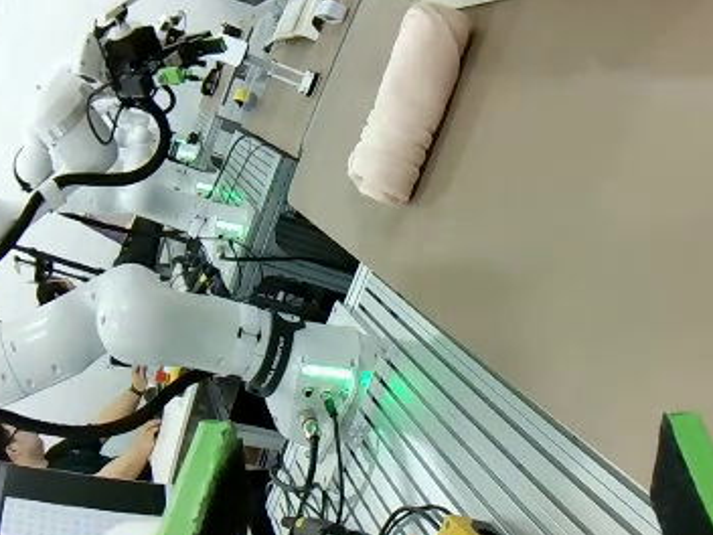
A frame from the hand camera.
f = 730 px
### With the spot at pixel (373,505) as zero, what's the depth of the spot at pixel (88,13)?
3.548 m

### Work out how far the spot at pixel (545,495) is from the camera's viewpoint.
0.663 m

### Checking: how far is the spot at pixel (373,505) from the spot at pixel (385,130)?
0.502 m

### What's the depth to the spot at pixel (310,161)?
1.174 m

### What distance separates the spot at pixel (385,130) from the camera?
0.744 m

### What distance is the spot at pixel (274,130) from the camera at?
2.211 m

